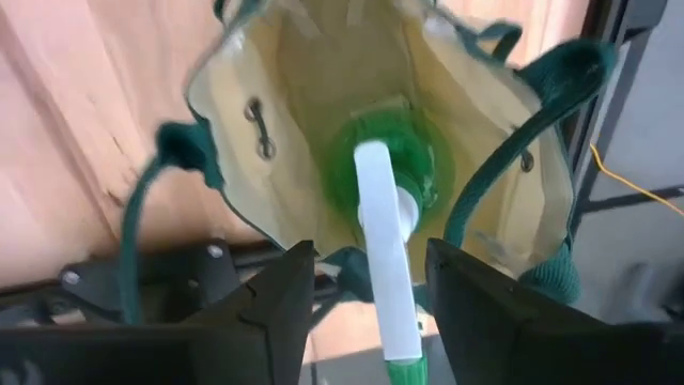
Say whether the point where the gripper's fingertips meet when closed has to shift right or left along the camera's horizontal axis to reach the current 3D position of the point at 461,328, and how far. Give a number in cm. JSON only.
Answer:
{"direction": "right", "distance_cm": 1.8}

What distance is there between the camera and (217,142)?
11.6 cm

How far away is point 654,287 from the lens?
2.041 meters

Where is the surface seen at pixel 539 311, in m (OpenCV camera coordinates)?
(0.036, 0.021, 0.062)

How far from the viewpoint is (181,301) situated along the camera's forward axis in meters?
0.258

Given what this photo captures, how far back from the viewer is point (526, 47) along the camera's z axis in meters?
0.267

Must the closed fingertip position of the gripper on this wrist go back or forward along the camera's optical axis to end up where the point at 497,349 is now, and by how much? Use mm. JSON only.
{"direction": "back", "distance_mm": 42}

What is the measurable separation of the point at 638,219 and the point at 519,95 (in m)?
2.148

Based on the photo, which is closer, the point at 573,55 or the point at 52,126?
the point at 573,55

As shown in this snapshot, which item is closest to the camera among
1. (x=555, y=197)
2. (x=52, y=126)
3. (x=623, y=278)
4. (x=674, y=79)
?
(x=555, y=197)

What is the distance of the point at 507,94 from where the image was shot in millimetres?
127

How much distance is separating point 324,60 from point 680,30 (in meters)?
1.661

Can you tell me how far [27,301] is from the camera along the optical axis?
10.36 inches

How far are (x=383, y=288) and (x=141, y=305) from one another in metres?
0.197

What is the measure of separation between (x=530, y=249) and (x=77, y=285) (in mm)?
311

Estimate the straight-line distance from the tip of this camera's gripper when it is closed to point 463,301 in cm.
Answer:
3.5

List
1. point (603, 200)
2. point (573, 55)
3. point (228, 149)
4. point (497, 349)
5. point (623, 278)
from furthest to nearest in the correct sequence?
1. point (623, 278)
2. point (603, 200)
3. point (228, 149)
4. point (573, 55)
5. point (497, 349)

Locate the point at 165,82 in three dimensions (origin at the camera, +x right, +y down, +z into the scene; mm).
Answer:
(-115, -74, 228)

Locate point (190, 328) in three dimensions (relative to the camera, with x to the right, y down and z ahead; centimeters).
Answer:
(-1.5, 1.4, 3.5)

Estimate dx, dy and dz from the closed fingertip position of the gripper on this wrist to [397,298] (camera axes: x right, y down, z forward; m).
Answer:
(0.010, 0.019, 0.014)

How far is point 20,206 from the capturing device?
248 mm

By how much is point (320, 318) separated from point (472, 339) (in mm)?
286

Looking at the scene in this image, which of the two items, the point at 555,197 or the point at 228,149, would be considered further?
the point at 555,197

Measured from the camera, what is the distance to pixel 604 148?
1438 millimetres

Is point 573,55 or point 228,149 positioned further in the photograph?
point 228,149

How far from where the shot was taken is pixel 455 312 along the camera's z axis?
0.084 m

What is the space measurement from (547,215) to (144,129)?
0.832 feet
